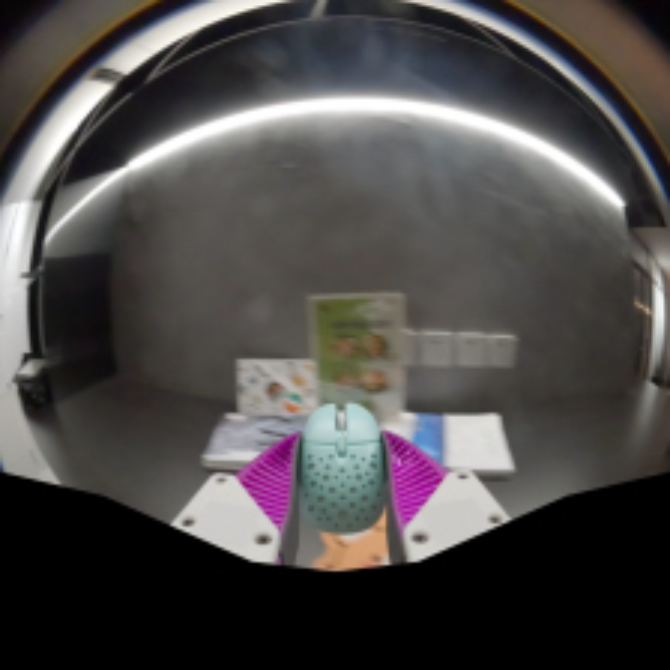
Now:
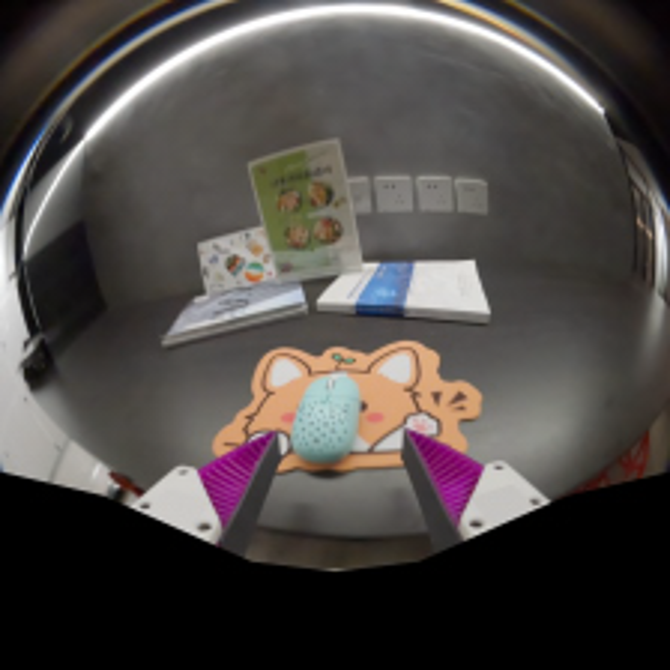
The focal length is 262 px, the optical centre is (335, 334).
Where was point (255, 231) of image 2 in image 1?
[301, 363]
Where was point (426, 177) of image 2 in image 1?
[467, 334]
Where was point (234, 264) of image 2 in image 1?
[274, 390]
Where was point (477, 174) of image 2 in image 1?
[510, 330]
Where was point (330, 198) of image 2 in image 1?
[384, 352]
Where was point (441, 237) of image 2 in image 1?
[470, 390]
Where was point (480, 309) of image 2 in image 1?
[505, 467]
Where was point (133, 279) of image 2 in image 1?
[155, 360]
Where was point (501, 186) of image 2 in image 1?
[528, 339]
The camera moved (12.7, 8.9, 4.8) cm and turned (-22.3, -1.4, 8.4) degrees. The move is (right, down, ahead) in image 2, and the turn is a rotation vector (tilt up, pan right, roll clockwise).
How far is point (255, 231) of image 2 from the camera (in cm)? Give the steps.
Match in image 1: (301, 363)
Lens distortion: too large to triangulate
Depth by eye ≈ 62.4 cm
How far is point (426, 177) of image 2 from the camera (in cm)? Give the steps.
Match in image 1: (467, 334)
Lens distortion: too large to triangulate
Depth by eye ≈ 52.2 cm
